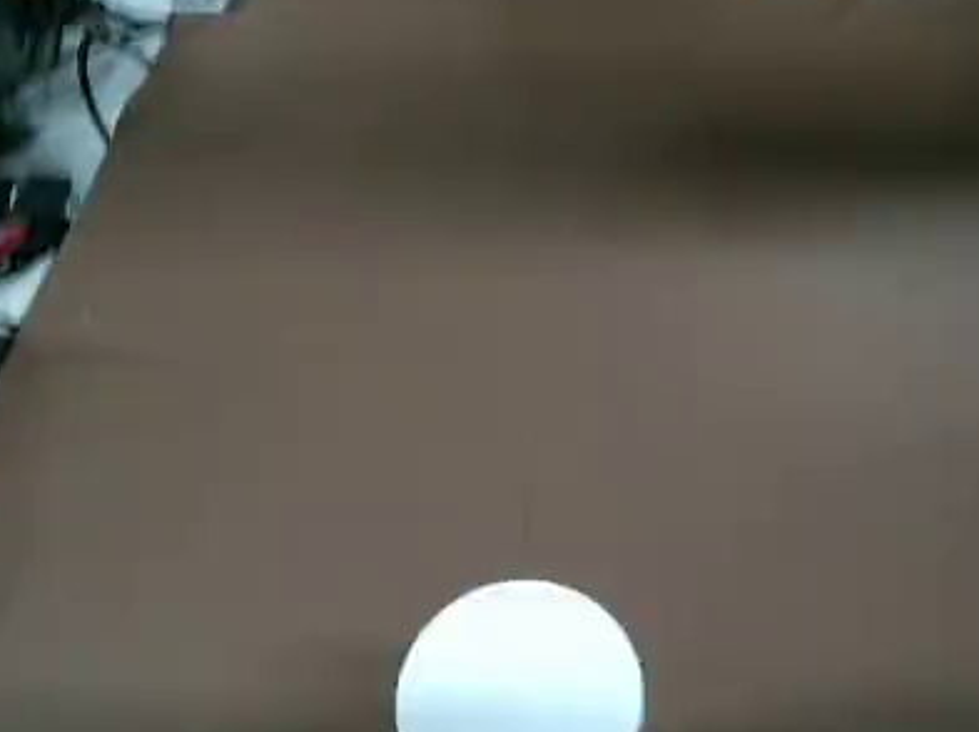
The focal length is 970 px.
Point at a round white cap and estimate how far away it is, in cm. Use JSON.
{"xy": [519, 690], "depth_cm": 22.9}
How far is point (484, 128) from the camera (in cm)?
59.6
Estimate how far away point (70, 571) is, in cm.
45.1
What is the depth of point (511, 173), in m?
0.57
